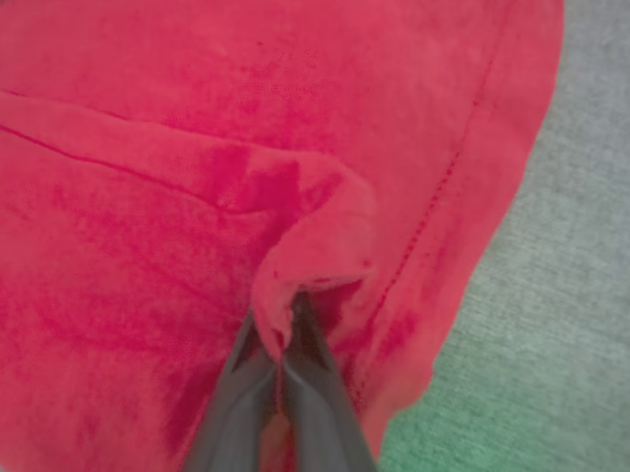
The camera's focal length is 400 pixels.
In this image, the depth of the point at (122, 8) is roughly 112 millimeters.
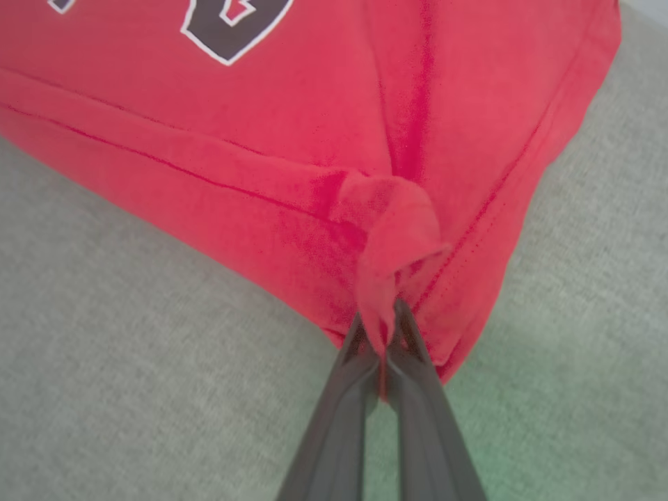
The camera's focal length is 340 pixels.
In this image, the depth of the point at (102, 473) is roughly 126 millimeters.
